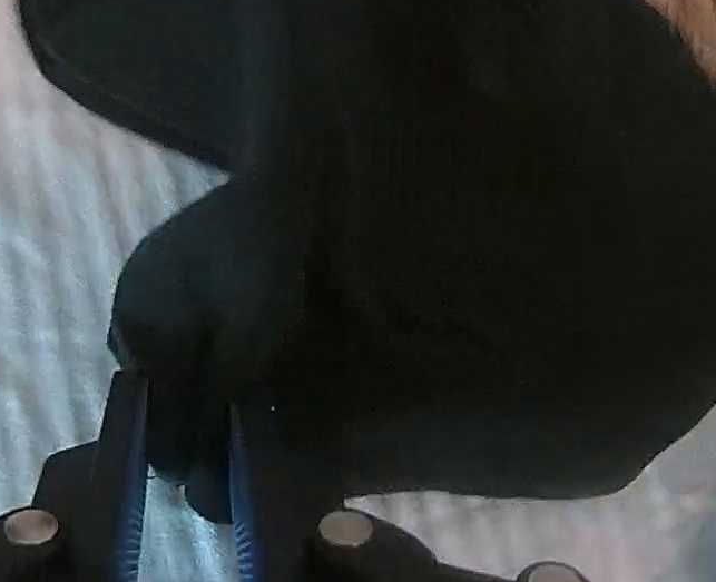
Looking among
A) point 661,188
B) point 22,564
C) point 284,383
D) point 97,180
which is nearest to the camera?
point 22,564

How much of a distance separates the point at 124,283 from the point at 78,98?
2.42 inches

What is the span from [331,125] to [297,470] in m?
0.088

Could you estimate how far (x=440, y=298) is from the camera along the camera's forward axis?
0.153 m

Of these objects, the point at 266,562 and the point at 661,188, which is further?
the point at 661,188

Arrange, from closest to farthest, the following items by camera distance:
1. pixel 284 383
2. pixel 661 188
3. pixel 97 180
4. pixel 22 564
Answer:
pixel 22 564
pixel 284 383
pixel 97 180
pixel 661 188

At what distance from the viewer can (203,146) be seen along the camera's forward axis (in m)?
0.165

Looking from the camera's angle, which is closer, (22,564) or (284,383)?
(22,564)

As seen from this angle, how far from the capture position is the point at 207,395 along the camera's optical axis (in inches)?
5.03

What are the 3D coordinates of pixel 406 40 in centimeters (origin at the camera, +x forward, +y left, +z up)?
(17.8, -1.6, 6.7)

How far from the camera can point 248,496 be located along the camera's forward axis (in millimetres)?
93

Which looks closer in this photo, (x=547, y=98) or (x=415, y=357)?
(x=415, y=357)

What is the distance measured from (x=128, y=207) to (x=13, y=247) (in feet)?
0.098

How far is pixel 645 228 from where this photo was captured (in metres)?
0.181

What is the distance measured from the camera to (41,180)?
0.156 meters

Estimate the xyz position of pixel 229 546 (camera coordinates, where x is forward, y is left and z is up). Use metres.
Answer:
(0.138, 0.025, -0.055)

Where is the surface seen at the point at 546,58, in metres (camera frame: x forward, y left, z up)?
(0.194, -0.060, 0.067)

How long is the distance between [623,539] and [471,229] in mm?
90

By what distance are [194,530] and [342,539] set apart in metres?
0.066

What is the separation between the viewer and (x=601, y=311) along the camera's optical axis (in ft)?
0.544

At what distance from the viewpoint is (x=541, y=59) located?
7.60 inches

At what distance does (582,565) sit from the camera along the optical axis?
0.157 m

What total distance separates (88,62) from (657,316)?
6.58 inches
